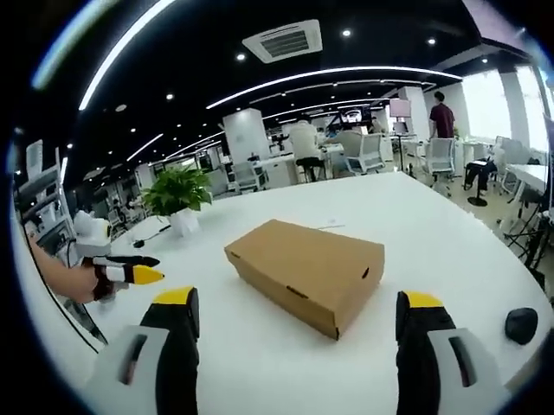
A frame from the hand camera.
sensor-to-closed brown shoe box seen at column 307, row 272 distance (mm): 261
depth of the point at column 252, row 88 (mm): 3466
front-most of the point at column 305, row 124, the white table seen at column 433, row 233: white table seen at column 433, row 233
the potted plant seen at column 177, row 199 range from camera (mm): 675
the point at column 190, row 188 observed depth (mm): 719
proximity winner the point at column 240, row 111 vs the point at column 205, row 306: point at column 205, row 306
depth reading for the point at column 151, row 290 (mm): 403
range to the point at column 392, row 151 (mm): 4376
